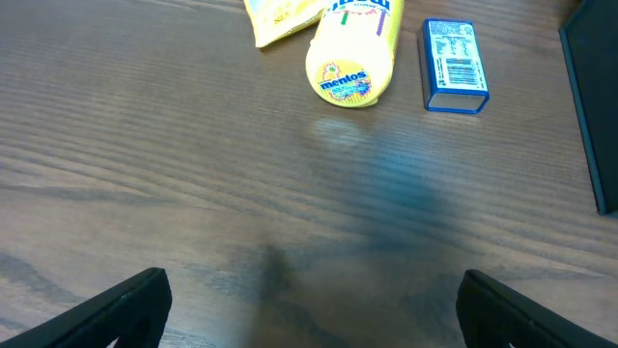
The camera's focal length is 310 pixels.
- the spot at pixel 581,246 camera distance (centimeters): 18.2
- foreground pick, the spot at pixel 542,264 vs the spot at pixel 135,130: spot at pixel 542,264
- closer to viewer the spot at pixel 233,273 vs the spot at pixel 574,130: spot at pixel 233,273
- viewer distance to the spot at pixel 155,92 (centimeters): 23.5
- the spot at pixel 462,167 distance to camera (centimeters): 20.7
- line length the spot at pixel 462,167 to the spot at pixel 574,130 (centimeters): 9.4
